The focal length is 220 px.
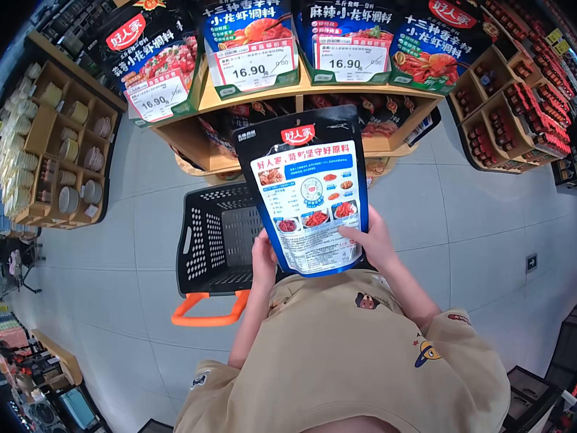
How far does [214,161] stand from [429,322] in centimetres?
84.6

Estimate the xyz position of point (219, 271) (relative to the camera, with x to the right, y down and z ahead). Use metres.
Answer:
(-0.389, 0.306, 1.184)

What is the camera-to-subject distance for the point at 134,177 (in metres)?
1.664

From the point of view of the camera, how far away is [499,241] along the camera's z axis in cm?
129.7

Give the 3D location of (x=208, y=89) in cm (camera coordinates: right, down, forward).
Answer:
(-18.1, -28.3, 41.3)

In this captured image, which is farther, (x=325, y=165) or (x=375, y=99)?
(x=375, y=99)

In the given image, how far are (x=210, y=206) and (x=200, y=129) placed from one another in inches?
26.20

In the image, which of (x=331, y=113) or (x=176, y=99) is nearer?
(x=331, y=113)

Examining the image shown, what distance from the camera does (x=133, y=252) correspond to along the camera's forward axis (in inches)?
61.66

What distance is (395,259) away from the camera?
12.56 inches

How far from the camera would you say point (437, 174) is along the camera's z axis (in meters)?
1.439

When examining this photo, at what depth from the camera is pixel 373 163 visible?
39.27 inches

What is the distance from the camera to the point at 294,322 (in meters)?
0.301

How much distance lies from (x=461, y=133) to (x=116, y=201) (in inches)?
130.36

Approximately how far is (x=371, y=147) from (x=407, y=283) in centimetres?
61.7

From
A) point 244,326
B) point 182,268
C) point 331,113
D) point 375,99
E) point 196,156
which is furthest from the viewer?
point 182,268

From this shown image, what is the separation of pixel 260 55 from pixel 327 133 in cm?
20.7

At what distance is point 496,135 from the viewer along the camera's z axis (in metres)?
1.050

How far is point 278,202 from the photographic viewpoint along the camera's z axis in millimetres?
339

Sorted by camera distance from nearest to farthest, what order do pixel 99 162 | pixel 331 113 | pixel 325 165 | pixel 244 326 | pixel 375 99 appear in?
pixel 331 113 < pixel 325 165 < pixel 244 326 < pixel 375 99 < pixel 99 162

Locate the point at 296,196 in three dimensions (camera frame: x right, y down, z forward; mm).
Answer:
(12, -30, 325)

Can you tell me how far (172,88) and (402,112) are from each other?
2.052 ft

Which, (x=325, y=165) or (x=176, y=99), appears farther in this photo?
(x=176, y=99)
